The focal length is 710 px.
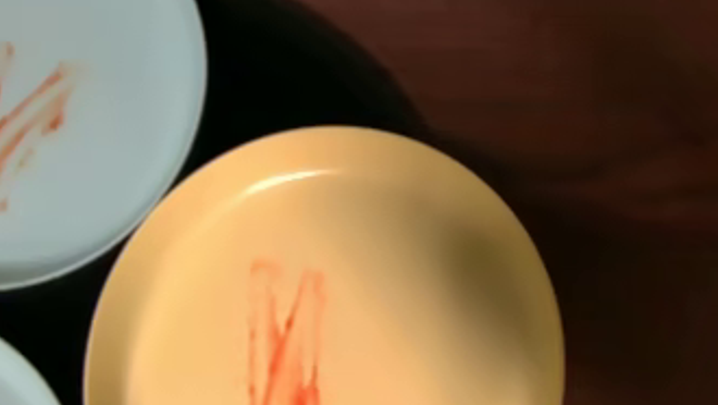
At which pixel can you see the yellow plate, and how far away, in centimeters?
[325, 373], 27.1 centimeters

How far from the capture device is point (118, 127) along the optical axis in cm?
31.4

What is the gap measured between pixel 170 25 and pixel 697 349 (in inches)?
10.41

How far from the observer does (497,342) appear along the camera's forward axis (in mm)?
259

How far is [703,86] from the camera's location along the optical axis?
1.065ft

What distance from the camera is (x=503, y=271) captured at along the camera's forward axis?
10.28 inches

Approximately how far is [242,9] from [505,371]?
0.204 metres

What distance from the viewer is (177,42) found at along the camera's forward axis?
0.318m

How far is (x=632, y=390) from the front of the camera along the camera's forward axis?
0.280 metres

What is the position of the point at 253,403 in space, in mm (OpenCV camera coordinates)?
(-41, 79, 271)

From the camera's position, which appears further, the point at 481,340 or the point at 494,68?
the point at 494,68

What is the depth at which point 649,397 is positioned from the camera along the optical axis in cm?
27.9

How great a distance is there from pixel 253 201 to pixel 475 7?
145 mm

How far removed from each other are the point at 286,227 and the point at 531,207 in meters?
0.107

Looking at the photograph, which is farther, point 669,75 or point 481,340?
point 669,75

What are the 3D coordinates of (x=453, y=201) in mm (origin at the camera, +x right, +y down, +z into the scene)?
(37, 0, 273)

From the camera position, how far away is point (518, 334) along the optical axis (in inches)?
10.02
